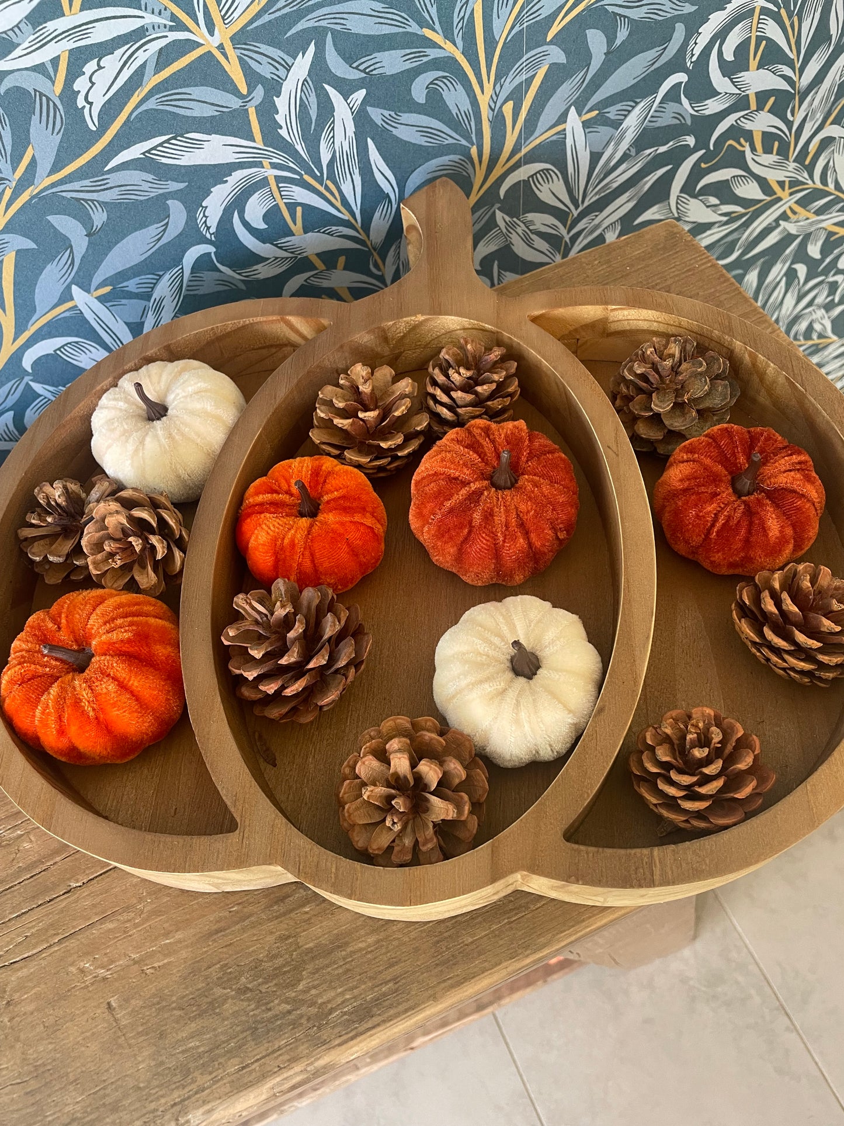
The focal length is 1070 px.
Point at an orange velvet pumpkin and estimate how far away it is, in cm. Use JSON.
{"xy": [739, 499], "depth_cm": 48.7}
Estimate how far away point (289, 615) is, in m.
0.451
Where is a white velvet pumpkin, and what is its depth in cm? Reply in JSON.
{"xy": [512, 693], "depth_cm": 45.5}
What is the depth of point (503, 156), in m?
0.575
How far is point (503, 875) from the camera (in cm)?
41.0
